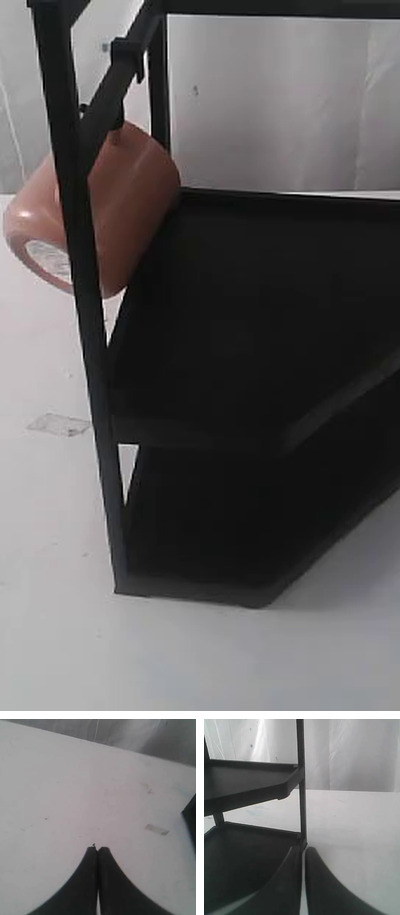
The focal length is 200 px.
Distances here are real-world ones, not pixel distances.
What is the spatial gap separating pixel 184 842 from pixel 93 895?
390 millimetres

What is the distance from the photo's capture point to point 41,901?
0.785ft

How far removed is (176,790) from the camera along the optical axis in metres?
0.60

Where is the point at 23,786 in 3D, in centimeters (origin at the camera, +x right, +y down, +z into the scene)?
(-14.6, -5.9, 38.9)

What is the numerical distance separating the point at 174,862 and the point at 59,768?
330 mm

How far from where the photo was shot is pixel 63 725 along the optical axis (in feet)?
2.32

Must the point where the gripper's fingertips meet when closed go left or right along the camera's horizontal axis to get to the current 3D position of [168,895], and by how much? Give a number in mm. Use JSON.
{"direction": "right", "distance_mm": 103}

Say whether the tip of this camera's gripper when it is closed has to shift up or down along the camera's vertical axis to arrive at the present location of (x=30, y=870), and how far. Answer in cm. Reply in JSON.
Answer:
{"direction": "down", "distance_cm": 4.2}

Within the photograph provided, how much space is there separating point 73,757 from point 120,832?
29.8 centimetres

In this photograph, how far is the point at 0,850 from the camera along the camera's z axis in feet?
0.89

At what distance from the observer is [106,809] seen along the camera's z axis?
1.375ft

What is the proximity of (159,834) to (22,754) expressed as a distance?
0.37 meters

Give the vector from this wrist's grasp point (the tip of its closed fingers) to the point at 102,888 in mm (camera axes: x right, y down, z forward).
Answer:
(2, 5, -31)

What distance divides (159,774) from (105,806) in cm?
32.1

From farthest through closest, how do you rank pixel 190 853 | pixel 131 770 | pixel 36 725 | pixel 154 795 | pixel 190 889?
1. pixel 36 725
2. pixel 131 770
3. pixel 154 795
4. pixel 190 853
5. pixel 190 889

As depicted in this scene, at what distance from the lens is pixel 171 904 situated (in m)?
0.29

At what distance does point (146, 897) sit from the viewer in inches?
2.79

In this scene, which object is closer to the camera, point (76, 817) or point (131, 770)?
point (76, 817)

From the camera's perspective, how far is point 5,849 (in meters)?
0.28

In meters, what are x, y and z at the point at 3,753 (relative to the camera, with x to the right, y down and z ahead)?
(-0.220, -0.149, 0.465)

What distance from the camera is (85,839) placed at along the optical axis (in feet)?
1.10

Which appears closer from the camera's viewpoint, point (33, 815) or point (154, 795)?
point (33, 815)

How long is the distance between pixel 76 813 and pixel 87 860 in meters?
0.28

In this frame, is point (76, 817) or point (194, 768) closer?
point (76, 817)

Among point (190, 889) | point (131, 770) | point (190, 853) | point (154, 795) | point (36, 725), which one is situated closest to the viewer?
point (190, 889)

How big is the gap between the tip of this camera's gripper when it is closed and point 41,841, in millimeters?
202

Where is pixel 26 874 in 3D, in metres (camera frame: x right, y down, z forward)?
(-0.090, 0.072, 0.257)
